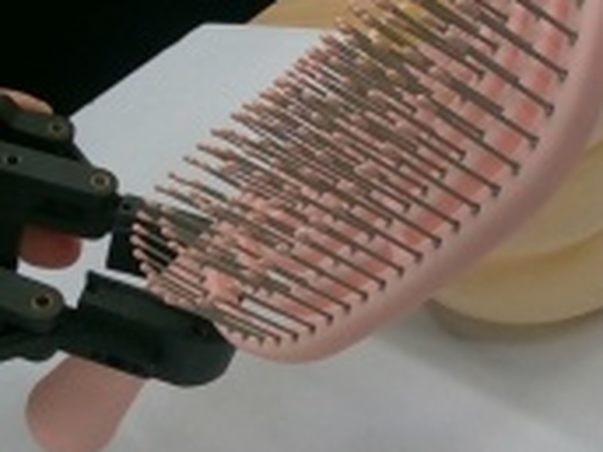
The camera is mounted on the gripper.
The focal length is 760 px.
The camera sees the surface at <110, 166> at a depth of 48.4 cm.
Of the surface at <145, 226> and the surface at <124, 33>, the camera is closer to the surface at <145, 226>.
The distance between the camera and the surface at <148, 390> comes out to 31.4 cm.
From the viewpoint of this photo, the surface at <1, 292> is 16.8 cm away.
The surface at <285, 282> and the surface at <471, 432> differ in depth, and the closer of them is the surface at <285, 282>.
